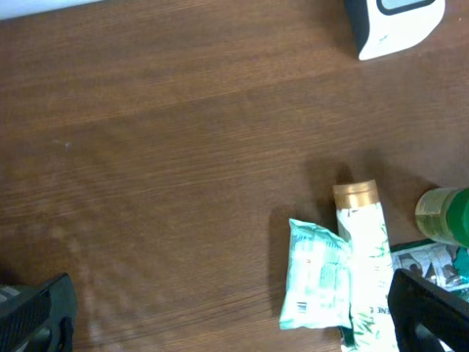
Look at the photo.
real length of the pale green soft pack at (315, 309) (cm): 12
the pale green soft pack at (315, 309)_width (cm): 7
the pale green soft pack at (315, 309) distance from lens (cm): 36
